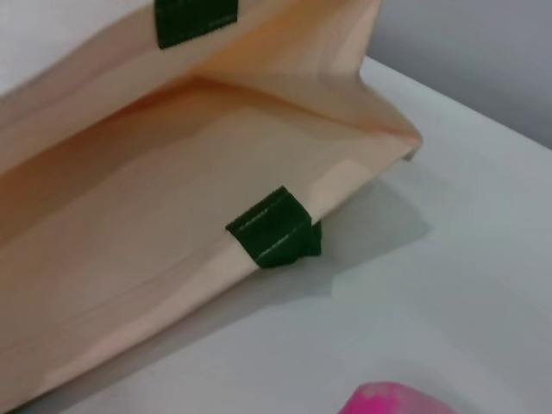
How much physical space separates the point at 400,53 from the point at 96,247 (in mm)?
332

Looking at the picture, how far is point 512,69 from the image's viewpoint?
398mm

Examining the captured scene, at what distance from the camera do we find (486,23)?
0.398m

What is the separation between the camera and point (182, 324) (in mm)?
270

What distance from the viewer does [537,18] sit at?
1.189 feet

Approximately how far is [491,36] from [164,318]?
0.317 m

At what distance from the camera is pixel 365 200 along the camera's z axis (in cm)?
33.4

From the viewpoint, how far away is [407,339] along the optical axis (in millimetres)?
260

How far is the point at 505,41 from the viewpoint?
392 millimetres

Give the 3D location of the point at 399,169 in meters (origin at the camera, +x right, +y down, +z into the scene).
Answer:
(0.080, -0.026, 0.355)

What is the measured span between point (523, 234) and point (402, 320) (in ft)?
0.325

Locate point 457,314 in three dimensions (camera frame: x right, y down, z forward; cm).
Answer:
(9.0, 5.4, 26.9)

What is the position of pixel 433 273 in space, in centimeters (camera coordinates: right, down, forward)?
(8.4, 3.6, 28.9)

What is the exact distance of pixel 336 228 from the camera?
1.039ft

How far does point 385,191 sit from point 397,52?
206 millimetres

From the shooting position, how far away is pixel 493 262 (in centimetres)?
29.3

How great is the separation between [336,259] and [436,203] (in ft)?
0.262

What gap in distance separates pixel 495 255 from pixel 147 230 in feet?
0.651
